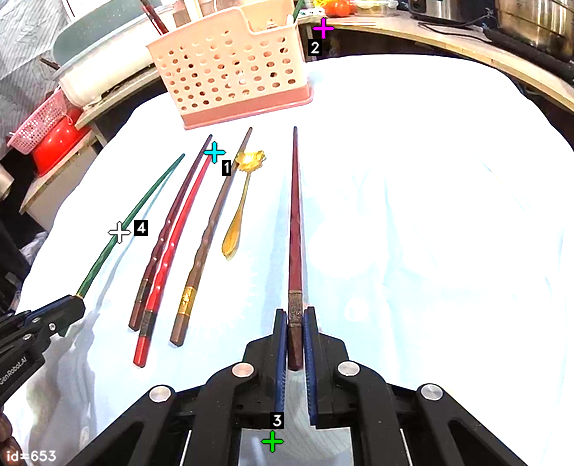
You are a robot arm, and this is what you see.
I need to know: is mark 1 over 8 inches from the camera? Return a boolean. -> true
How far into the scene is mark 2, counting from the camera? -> 29.9 inches
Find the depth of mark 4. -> 9.0 inches
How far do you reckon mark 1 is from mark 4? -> 5.2 inches
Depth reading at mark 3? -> 4.0 inches
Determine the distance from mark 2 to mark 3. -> 42.6 inches
